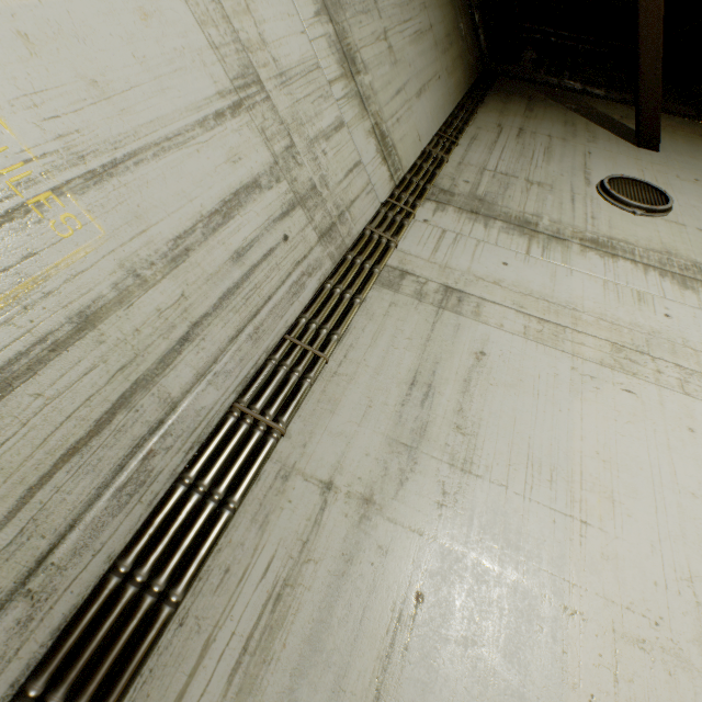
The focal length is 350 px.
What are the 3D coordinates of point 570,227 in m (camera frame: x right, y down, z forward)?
(2.30, -1.29, 3.67)

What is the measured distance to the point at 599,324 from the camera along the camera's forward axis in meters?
2.79

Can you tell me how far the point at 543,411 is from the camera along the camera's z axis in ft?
7.33

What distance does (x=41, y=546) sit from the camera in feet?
4.36

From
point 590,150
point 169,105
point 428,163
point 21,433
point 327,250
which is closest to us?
point 21,433

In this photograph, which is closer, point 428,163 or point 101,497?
point 101,497

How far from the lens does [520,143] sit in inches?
196

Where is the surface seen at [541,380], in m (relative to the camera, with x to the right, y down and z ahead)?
(1.30, 0.20, 2.39)

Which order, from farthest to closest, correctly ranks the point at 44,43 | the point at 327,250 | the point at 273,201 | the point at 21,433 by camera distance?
the point at 327,250
the point at 273,201
the point at 44,43
the point at 21,433

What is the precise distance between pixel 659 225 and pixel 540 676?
14.8 feet

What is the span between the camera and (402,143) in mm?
3977

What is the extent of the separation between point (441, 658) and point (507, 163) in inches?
198

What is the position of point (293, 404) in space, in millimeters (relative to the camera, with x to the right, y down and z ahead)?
(-334, 308, 2035)

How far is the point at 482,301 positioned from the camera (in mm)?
2832

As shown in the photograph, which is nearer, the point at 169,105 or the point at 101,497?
the point at 101,497

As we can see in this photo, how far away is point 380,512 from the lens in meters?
1.77

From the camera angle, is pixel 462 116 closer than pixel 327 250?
No

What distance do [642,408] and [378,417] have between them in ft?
5.82

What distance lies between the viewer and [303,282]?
256 cm

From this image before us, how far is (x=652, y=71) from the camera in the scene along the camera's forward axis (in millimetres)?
4699

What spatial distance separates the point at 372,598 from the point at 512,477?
98 centimetres

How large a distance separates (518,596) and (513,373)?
130cm

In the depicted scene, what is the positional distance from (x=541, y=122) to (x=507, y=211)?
10.3 ft
